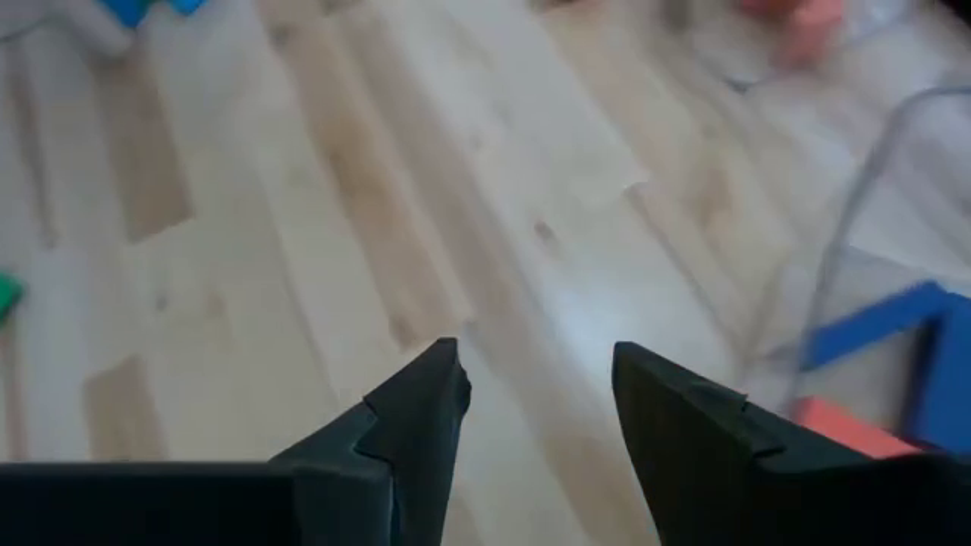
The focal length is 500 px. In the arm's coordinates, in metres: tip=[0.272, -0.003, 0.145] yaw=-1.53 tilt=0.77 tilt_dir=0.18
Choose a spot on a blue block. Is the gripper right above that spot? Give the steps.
Blue block: pixel (901, 311)
Where the gripper would land: (552, 431)
Error right in the image ≈ 0.164 m
Error up in the image ≈ 0.049 m
Image right, in the arm's axes = (cos(yaw), sin(yaw)) = (cos(-1.53), sin(-1.53)) = (0.041, -0.999)
Image up, in the arm's axes = (-sin(yaw), cos(yaw)) = (0.999, 0.041)
Move = error right × image right + error up × image up = 0.164 × (0.041, -0.999) + 0.049 × (0.999, 0.041) = (0.056, -0.162) m
Target = tip + move = (0.272, -0.003) + (0.056, -0.162) = (0.328, -0.165) m
Length of the move = √(0.056² + (-0.162)²) = 0.171 m
Lined up (within 0.02 m)? 0.171 ≥ 0.02, so no
